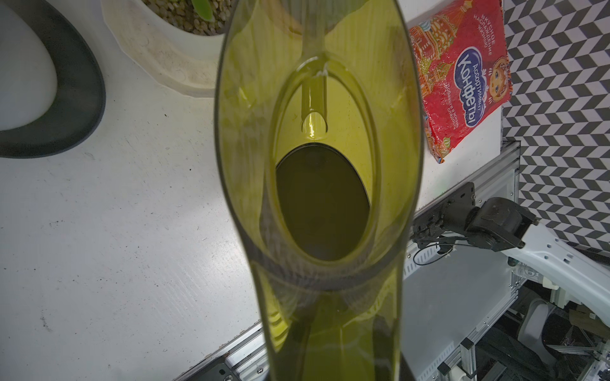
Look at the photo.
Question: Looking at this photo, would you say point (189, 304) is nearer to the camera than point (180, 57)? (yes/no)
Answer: no

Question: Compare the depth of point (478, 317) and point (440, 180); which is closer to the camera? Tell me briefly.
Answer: I'd say point (440, 180).

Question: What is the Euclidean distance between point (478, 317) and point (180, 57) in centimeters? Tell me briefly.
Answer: Estimated: 93.5 cm.

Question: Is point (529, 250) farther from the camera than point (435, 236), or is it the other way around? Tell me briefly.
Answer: Looks like point (435, 236).

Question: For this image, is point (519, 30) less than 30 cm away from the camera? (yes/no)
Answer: no

